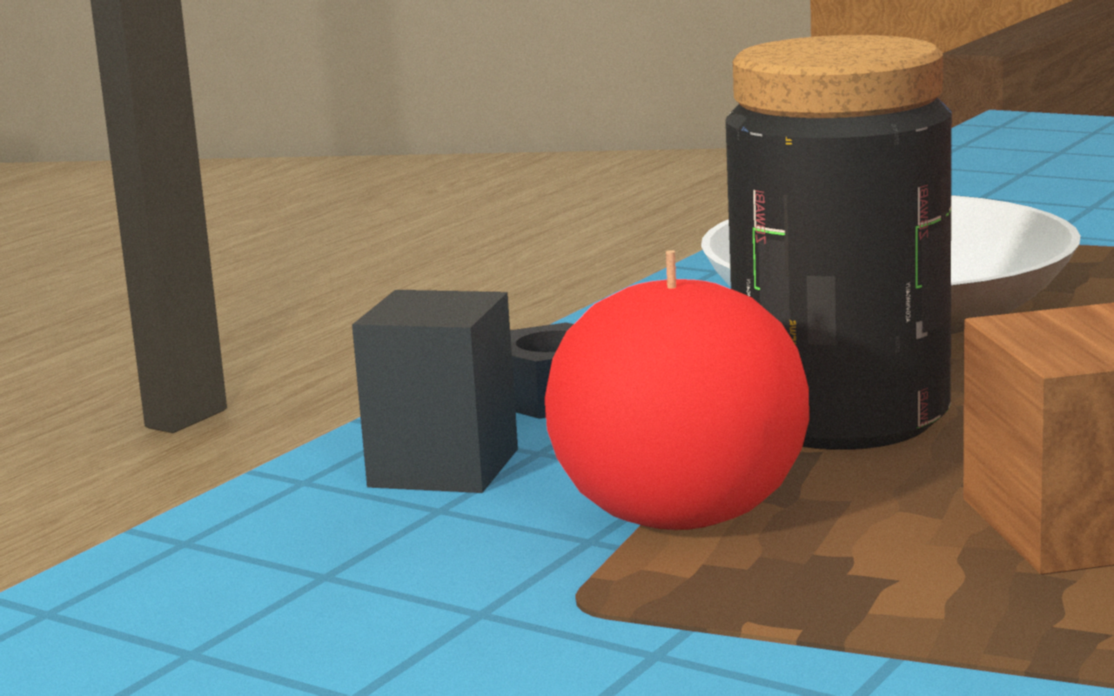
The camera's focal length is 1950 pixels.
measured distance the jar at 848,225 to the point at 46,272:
307.1 centimetres.
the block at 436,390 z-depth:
58.5 centimetres.
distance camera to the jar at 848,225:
57.7 centimetres.
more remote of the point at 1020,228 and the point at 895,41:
The point at 1020,228.
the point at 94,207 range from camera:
396.9 centimetres.
